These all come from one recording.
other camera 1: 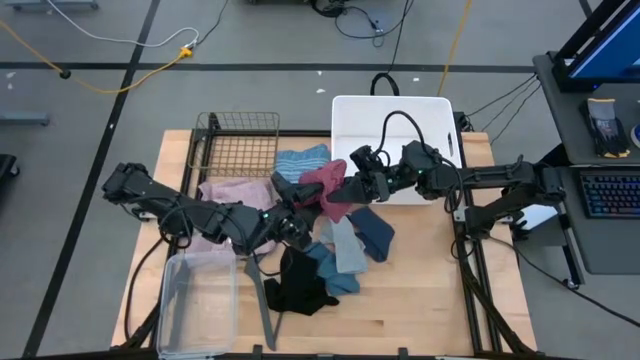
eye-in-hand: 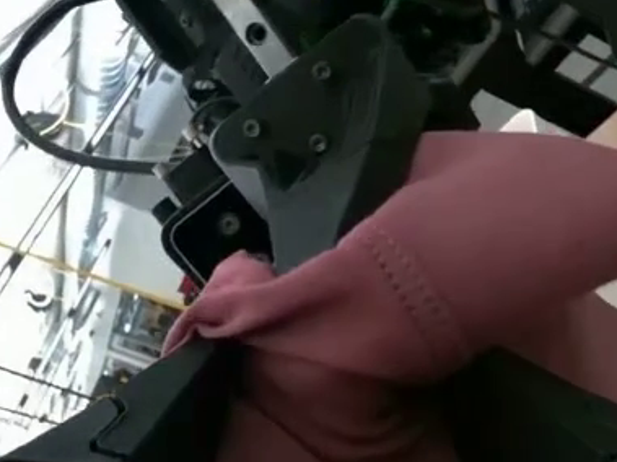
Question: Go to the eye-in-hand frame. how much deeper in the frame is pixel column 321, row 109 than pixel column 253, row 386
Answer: 40 mm

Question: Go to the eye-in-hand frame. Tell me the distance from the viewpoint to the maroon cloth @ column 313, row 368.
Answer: 85 mm

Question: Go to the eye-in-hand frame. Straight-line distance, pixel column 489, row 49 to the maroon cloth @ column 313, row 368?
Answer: 875 mm

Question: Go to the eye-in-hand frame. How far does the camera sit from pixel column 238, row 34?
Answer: 147 mm

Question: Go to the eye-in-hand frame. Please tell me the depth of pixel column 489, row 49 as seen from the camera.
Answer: 855 mm

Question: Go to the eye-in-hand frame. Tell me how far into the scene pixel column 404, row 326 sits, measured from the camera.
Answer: 81 mm

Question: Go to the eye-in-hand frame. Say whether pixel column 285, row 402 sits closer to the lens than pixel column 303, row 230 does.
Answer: Yes

